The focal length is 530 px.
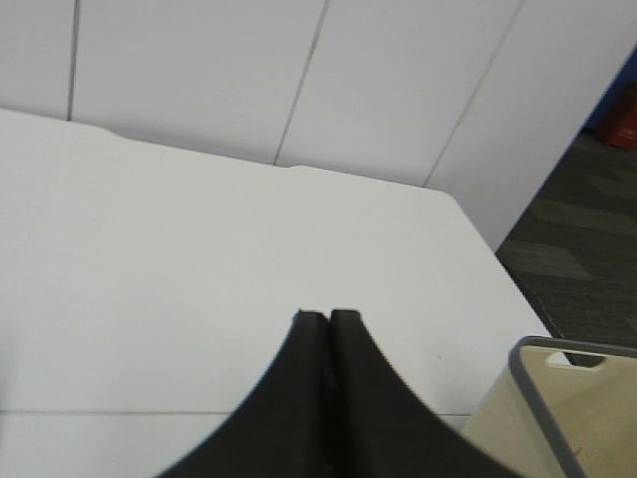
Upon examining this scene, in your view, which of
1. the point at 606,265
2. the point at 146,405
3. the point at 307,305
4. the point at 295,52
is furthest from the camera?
the point at 606,265

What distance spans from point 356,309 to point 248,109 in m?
0.48

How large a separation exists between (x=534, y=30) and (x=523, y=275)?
5.542 ft

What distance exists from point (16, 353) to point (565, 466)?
573 mm

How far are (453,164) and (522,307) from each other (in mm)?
456

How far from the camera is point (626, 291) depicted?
2829mm

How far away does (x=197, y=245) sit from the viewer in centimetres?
84.2

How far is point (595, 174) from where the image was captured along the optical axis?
4145mm

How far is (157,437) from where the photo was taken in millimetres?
583

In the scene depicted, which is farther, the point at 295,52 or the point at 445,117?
the point at 445,117

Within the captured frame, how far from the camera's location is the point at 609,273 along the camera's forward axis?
2933mm

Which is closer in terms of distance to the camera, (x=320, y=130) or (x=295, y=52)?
(x=295, y=52)

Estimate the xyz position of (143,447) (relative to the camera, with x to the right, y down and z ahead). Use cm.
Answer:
(-18.2, 21.7, 57.1)

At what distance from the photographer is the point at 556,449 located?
48.7cm

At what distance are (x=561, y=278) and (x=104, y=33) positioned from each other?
247.5 cm

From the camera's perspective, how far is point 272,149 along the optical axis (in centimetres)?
114.1

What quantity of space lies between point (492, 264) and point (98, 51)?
2.812 ft

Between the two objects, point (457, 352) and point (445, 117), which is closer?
point (457, 352)

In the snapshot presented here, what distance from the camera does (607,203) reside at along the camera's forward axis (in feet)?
12.26

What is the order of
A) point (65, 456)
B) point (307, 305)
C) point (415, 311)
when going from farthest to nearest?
point (415, 311) > point (307, 305) > point (65, 456)

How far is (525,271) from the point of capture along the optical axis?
2639 mm

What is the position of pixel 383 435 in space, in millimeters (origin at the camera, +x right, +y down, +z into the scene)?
(9, 26, 73)

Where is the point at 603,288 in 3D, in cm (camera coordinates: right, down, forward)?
(147.8, 25.3, 276.5)
